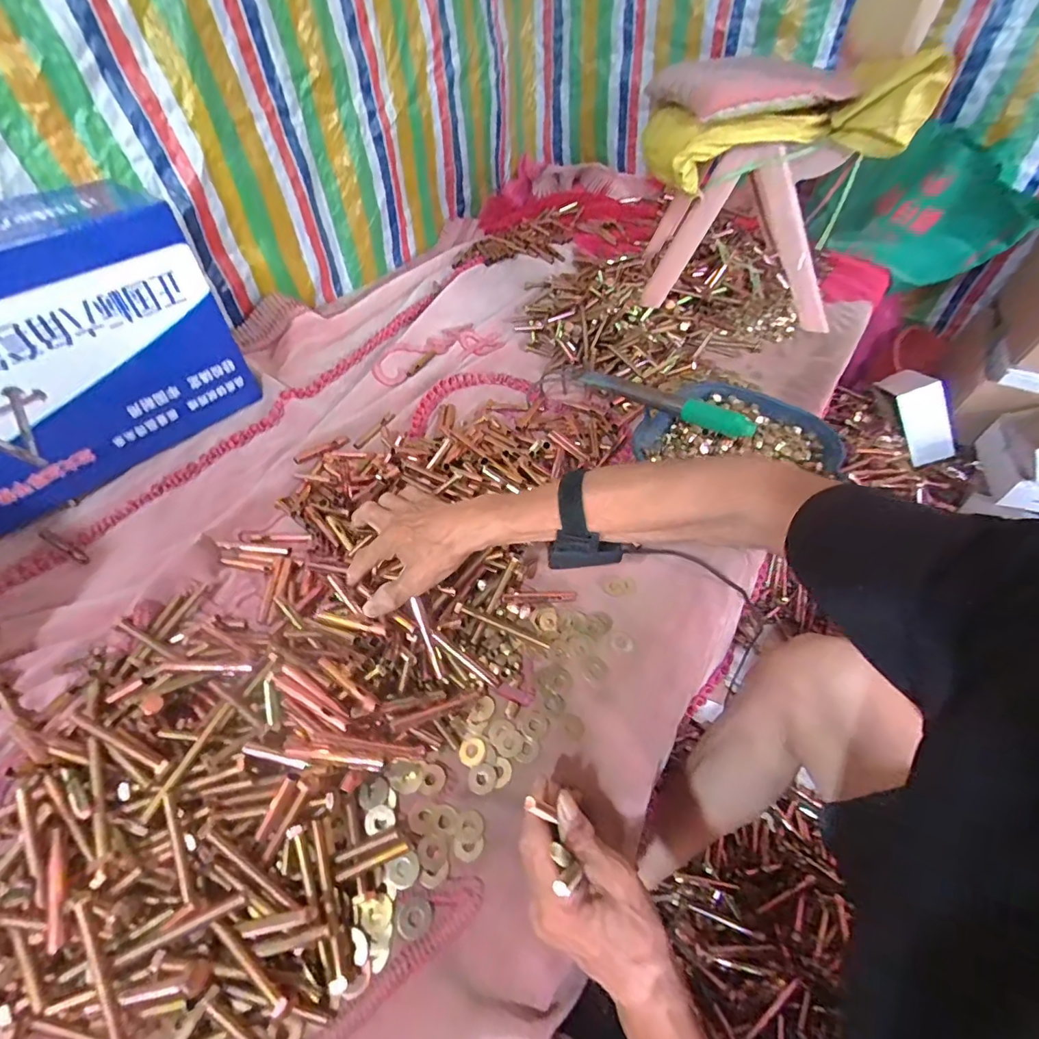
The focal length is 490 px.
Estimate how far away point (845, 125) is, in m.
0.673
